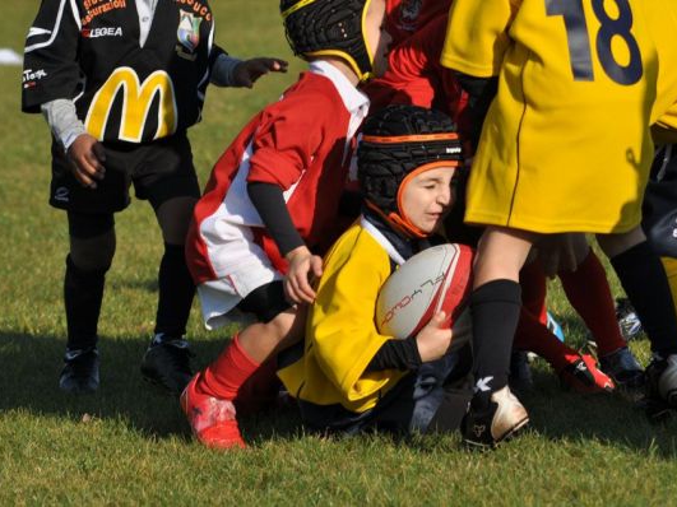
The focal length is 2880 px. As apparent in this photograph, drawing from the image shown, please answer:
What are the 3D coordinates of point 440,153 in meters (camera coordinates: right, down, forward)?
(0.33, -0.32, 9.29)

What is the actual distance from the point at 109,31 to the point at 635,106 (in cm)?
329

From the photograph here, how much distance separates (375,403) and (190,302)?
2.54m

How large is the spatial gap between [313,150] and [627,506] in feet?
6.85

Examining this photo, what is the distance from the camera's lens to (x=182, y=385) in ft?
37.7

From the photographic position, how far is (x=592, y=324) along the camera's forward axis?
10806 millimetres

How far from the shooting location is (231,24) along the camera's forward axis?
167 ft

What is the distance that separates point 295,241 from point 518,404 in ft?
3.04

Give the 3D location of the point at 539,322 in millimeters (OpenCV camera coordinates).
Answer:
(755, 260, 10782)

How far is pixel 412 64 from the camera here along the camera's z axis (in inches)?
391

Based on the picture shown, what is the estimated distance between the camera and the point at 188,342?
44.2 feet

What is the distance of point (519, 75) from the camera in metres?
8.82

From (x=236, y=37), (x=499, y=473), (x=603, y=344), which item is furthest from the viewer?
(x=236, y=37)

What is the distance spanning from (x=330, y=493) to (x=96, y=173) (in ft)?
8.72

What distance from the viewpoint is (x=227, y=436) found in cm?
982

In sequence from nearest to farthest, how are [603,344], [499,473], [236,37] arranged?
[499,473] < [603,344] < [236,37]

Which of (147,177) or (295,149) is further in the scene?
(147,177)

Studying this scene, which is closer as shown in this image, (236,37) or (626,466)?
(626,466)

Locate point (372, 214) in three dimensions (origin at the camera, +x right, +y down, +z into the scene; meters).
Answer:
(0.11, -0.13, 9.52)

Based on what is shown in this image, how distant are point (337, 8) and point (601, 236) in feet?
3.88

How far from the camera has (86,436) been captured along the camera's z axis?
10319 millimetres

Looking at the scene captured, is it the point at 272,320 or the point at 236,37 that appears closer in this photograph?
the point at 272,320

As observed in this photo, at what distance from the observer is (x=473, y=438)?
29.5 feet
